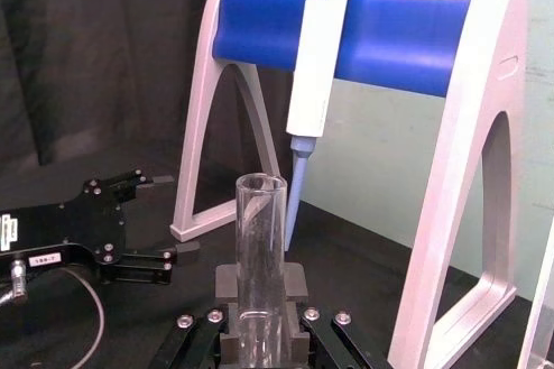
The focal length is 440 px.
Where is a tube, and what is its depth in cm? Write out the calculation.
Pixel: (252, 332)
Opposite edges: (237, 270), (283, 270)
Size in the image = 283 - 237 = 46 px
Physical size ≈ 1.5 cm
Distance from the camera = focal length · physical size / size in the image = 440 · 1.5 / 46 = 14.3 cm
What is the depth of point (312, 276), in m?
0.448
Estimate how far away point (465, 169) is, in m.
0.264
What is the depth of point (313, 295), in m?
0.422
